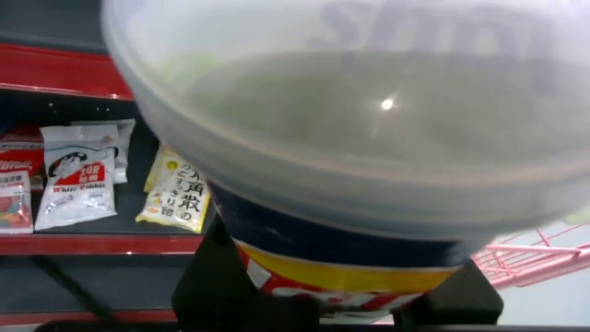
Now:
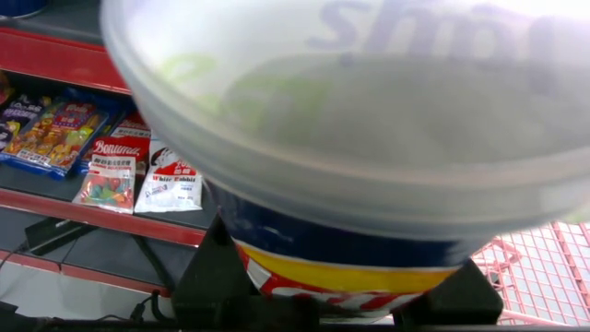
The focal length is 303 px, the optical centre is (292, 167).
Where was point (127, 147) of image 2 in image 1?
[15, 161]
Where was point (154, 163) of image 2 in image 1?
[53, 175]
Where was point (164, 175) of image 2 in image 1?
[67, 185]
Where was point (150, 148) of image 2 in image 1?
[46, 160]
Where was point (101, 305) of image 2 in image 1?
out of view
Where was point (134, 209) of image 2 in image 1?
[34, 227]
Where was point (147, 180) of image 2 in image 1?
[46, 193]
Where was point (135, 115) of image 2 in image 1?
[20, 127]
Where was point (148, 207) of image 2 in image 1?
[52, 221]
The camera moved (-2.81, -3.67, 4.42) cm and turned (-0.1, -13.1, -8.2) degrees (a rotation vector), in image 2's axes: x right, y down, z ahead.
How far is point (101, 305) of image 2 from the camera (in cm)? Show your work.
Same point in image 1: out of view, so can't triangulate
Estimated depth ≈ 96.4 cm
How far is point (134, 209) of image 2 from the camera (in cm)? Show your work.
Same point in image 1: (34, 227)
Lens distortion: small
Corrected for the turn = (34, 227) rotated by (0.1, 13.1, 8.2) degrees = (131, 190)
Disparity in y = 190 - 209 = -19 px
Pixels from centre = 190 - 167 = 23 px
Depth = (focal length · move down - pixels from centre · move ahead) / disparity = (303 · (-3.67) - 23 · 4.42) / (-19) = (-1112.01 - 101.66) / (-19) = -1213.67 / (-19) = 63.9 cm
